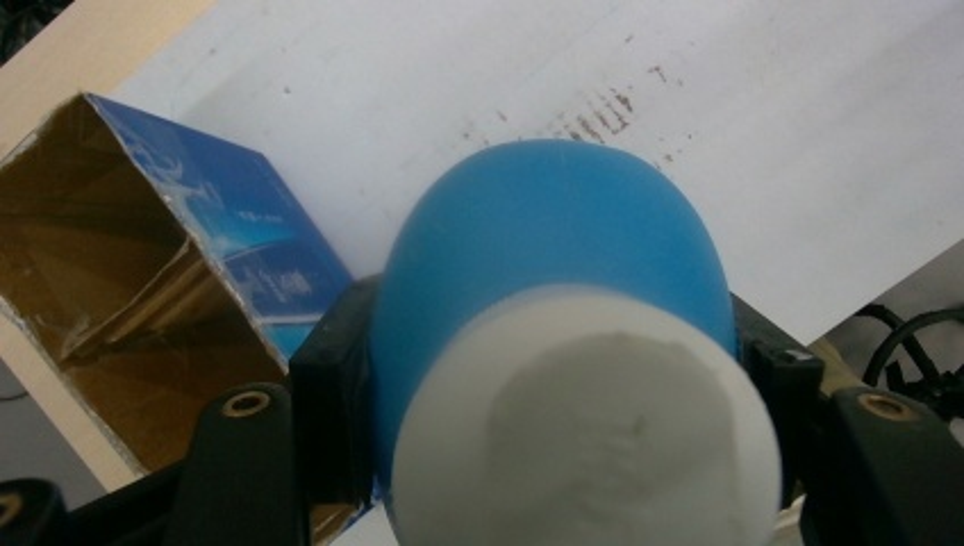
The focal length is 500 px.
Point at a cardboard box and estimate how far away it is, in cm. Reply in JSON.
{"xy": [176, 276], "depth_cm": 25.9}
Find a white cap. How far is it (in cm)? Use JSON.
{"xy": [587, 435], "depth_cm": 5.8}
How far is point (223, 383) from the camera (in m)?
0.337
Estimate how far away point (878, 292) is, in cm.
38.0
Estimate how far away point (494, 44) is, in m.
0.384
